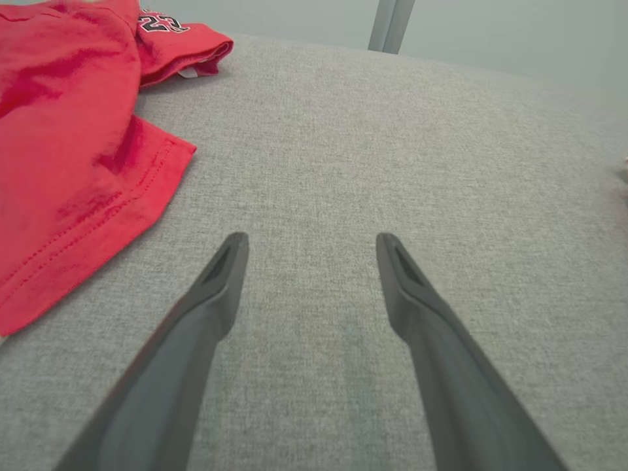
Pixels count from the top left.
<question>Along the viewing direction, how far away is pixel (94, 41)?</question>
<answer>19.2 centimeters.</answer>
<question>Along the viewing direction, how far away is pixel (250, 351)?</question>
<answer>12.1 centimeters.</answer>
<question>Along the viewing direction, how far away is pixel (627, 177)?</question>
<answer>23.3 centimeters.</answer>
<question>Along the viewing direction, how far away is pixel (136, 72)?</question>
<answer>18.6 centimeters.</answer>
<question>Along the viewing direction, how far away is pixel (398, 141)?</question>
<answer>21.4 centimeters.</answer>
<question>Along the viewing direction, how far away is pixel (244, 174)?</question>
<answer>17.3 centimeters.</answer>
